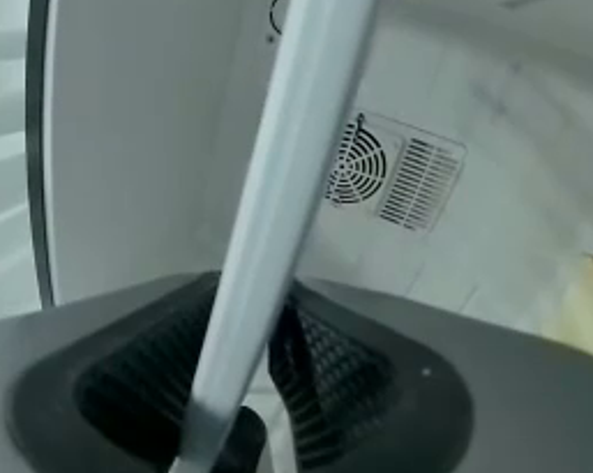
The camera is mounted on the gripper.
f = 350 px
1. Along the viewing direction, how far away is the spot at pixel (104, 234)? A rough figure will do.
26 cm
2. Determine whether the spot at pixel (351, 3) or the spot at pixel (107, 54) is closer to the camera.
the spot at pixel (351, 3)
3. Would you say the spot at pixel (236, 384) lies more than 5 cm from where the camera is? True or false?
true
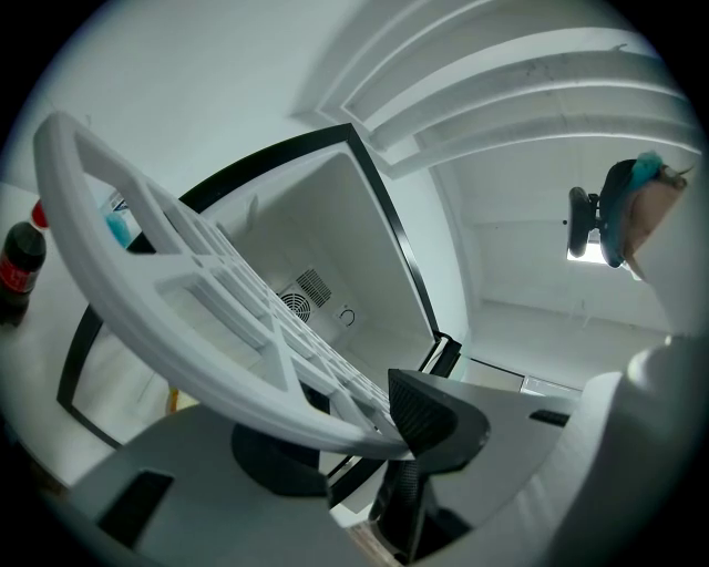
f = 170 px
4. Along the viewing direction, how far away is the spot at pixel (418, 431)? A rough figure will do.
6 cm
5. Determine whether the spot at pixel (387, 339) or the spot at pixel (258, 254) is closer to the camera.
the spot at pixel (258, 254)
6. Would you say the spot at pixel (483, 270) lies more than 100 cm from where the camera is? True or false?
true
